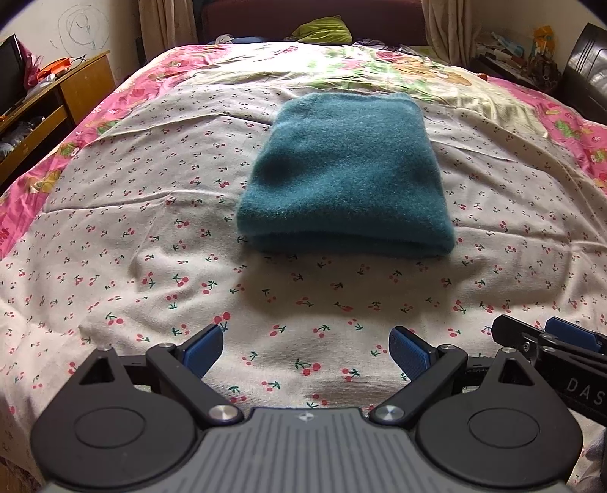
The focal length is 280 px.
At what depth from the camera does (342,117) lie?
32.0 cm

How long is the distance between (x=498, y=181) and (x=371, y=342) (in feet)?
1.146

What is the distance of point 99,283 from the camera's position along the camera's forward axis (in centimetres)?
24.7

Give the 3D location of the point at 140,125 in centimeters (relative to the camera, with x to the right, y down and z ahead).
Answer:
(-32.0, -26.7, 43.1)

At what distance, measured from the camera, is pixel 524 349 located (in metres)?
0.121

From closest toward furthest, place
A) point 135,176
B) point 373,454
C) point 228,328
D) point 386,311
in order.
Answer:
1. point 373,454
2. point 228,328
3. point 386,311
4. point 135,176

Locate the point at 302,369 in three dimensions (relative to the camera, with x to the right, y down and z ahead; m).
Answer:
(-0.003, 0.077, 0.198)

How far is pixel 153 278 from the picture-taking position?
9.44 inches

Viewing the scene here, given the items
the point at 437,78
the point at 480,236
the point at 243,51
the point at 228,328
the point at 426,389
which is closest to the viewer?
the point at 426,389

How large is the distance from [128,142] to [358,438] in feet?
1.815

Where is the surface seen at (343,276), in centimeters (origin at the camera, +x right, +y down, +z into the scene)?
(3.6, 1.3, 27.5)

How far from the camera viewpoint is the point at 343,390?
0.596 feet

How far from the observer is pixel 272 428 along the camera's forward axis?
55 millimetres

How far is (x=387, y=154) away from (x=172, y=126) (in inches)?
14.80

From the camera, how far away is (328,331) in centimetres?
21.4

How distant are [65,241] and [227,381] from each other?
32.4 cm

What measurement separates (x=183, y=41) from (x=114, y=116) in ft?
5.322

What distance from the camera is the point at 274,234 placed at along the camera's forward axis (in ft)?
0.867

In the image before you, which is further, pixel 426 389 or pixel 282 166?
pixel 282 166

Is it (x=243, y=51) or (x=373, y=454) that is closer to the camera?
(x=373, y=454)

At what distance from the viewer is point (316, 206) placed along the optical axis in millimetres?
240

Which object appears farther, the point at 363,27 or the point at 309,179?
the point at 363,27

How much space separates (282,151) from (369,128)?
0.107 m
